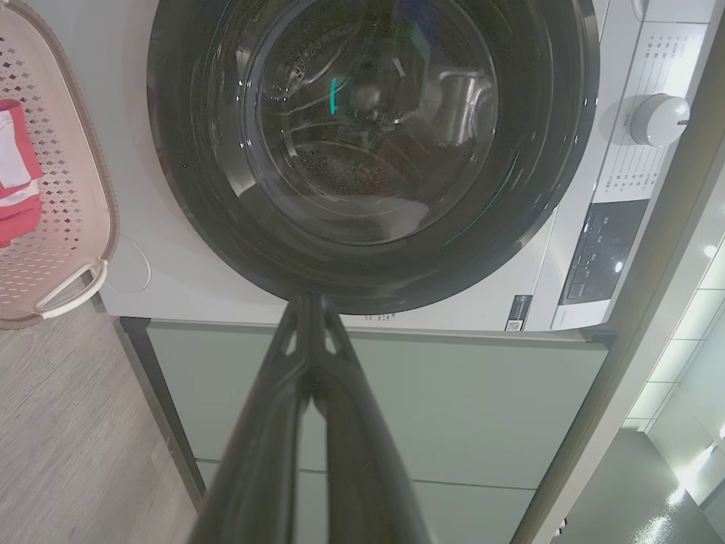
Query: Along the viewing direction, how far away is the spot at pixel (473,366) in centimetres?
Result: 66.7
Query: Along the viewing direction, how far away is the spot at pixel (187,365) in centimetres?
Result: 70.4
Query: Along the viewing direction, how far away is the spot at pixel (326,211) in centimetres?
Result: 54.6
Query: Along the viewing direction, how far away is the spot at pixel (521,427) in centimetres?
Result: 73.9
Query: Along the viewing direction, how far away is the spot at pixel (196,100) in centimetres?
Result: 42.5
